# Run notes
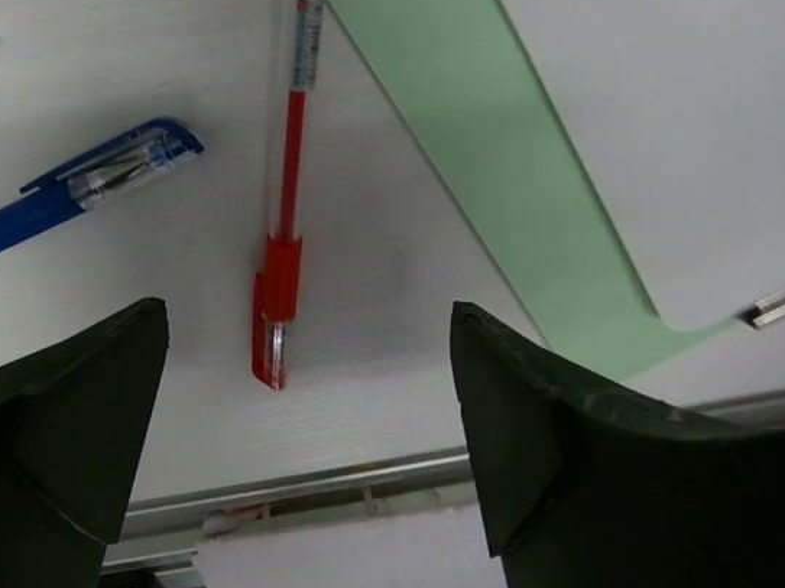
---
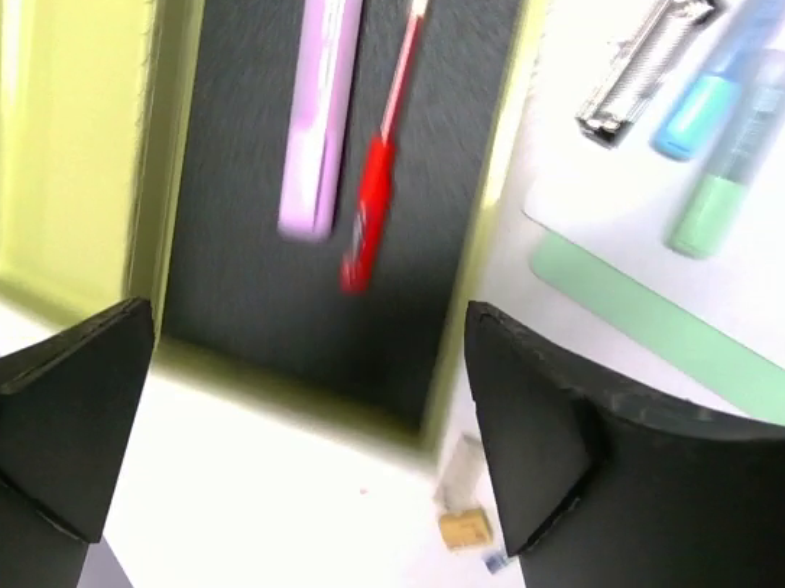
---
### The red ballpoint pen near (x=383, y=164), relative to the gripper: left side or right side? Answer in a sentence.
Measured against the claw, the red ballpoint pen near (x=383, y=164) lies right.

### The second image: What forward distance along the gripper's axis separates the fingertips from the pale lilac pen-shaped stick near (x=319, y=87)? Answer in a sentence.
Along where the gripper points, the separation between its tips and the pale lilac pen-shaped stick near (x=319, y=87) is 11.4 cm.

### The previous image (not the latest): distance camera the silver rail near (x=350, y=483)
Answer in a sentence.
The distance between the lens and the silver rail near (x=350, y=483) is 26.1 cm.

